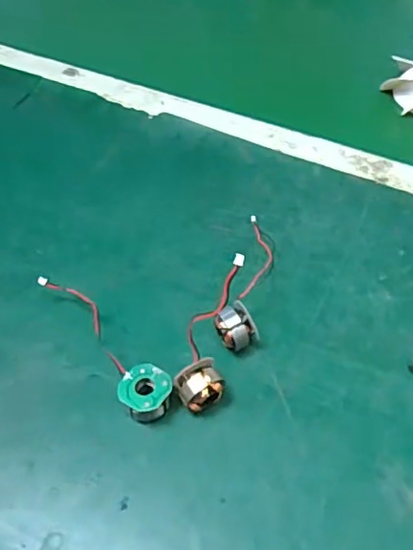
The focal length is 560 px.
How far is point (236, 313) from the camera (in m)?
0.398
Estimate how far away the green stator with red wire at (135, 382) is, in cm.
37.4
